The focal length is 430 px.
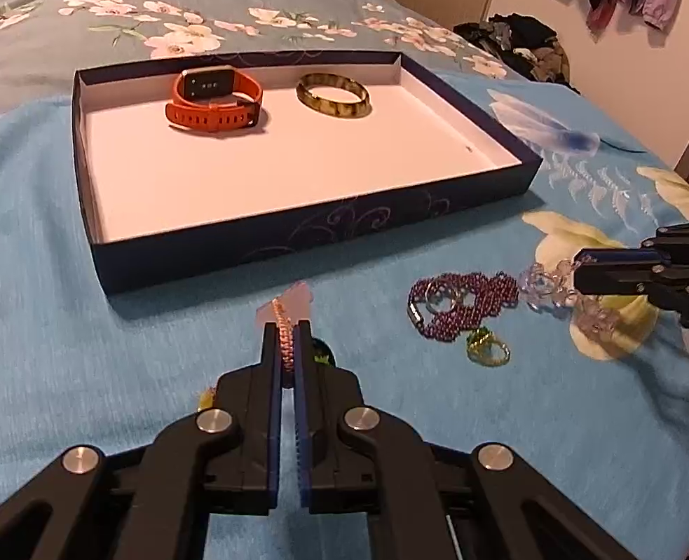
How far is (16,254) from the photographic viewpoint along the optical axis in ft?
0.549

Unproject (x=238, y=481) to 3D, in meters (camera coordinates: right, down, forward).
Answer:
(-0.018, 0.037, 0.071)

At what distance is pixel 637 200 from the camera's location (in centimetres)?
36.2

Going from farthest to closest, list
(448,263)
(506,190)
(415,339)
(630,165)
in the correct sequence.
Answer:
(630,165), (506,190), (448,263), (415,339)

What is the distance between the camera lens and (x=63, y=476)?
0.059m

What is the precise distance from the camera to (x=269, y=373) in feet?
0.327

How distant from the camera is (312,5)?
2.874ft

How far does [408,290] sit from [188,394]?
11.8 cm

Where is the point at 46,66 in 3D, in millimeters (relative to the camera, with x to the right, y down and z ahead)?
(-348, -247, 374)

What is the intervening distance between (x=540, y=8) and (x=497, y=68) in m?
1.140

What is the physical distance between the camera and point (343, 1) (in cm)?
94.9

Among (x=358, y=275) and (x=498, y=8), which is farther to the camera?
(x=498, y=8)

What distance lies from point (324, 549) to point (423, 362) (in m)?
0.094

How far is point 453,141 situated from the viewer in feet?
1.111

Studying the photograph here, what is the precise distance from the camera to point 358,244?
233 mm

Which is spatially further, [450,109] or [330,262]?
[450,109]

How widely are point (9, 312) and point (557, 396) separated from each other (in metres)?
0.262

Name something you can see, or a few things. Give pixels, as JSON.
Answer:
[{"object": "pink braided bracelet", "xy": [283, 334]}]
